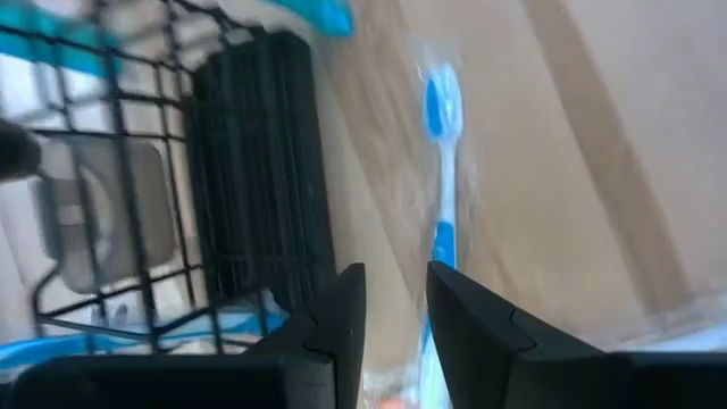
Which is nearest the camera out of the surface at <211, 85> and the surface at <592, 143>?
Answer:
surface at <592, 143>
What's the camera's distance to the surface at <627, 226> in centimeters? Number only.
Answer:
14.2
please estimate depth for the surface at <529, 101>
Report lengths in centimeters. Number only.
Answer:
15.0
Does the surface at <613, 106> appear closer to the camera than the surface at <462, 199> in this picture? Reply YES or NO.
Answer:
YES
Is the camera more than 8 cm away from the surface at <379, 303>? Reply YES or NO.
Answer:
YES
